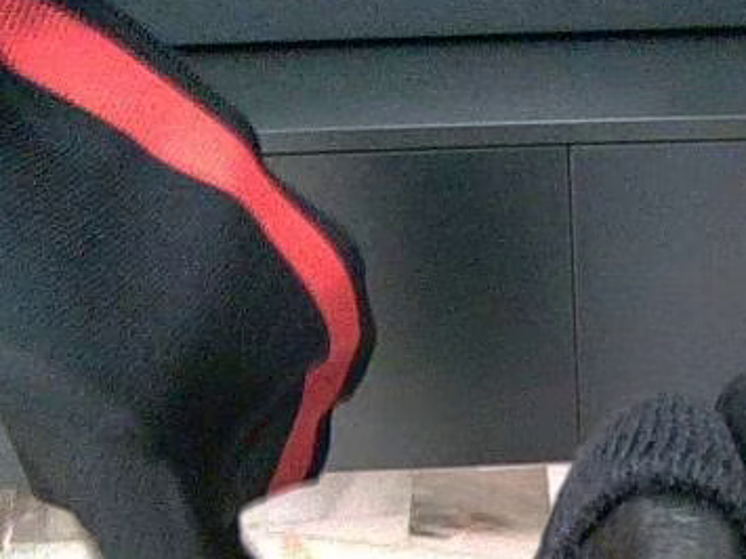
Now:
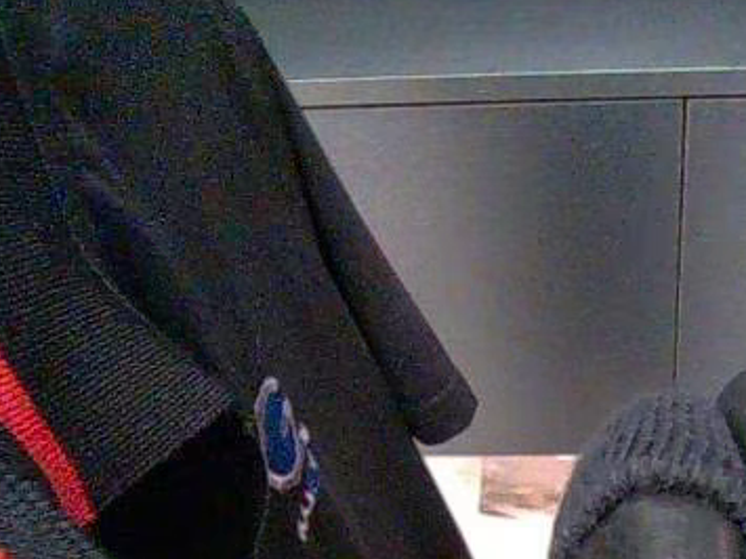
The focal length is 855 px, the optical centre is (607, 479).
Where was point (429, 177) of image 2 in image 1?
[350, 219]
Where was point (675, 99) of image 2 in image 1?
[561, 146]
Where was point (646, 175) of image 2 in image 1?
[541, 214]
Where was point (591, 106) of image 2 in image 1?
[490, 155]
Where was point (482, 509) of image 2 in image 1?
[412, 530]
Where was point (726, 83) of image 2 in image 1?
[604, 134]
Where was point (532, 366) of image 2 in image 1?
[449, 389]
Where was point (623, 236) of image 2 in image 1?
[524, 268]
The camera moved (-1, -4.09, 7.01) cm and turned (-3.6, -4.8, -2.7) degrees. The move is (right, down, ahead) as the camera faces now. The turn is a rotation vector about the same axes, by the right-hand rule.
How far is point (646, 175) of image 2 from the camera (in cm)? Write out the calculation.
Match in image 1: (541, 214)
Lens distortion: small
With the camera's turn undone = (541, 214) rotated by (3.6, 4.8, 2.7) degrees = (626, 153)
Parallax in y = 153 − 175 = -22 px
Pixels from centre = 153 − 479 = -326 px
Depth = (focal length × move down − pixels from centre × move ahead) ÷ parallax = (855 × (-4.09) − (-326) × 7.01) ÷ (-22) = (-3496.95 − (-2285.26)) ÷ (-22) = -1211.69 ÷ (-22) = 55.1 cm
